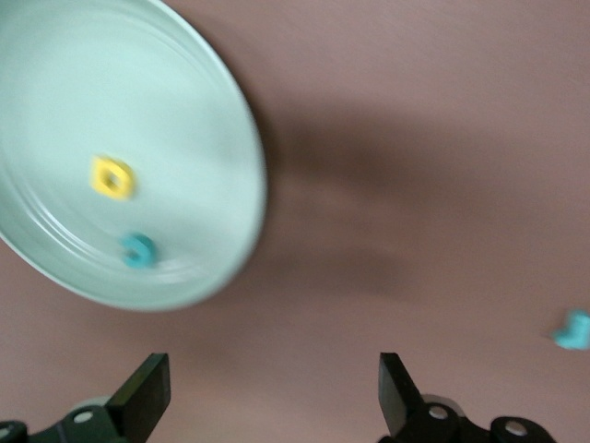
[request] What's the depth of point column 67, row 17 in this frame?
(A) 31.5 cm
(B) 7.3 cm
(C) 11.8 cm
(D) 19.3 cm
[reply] D
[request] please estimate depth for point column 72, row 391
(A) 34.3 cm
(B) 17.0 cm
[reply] A
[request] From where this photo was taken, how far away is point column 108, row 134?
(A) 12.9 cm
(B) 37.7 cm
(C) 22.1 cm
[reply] C
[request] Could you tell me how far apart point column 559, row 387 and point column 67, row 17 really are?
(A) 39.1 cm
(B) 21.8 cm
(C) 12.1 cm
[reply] A
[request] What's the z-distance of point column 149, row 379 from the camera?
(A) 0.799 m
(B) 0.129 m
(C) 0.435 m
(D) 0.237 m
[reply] B
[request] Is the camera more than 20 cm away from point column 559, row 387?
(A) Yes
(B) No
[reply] A
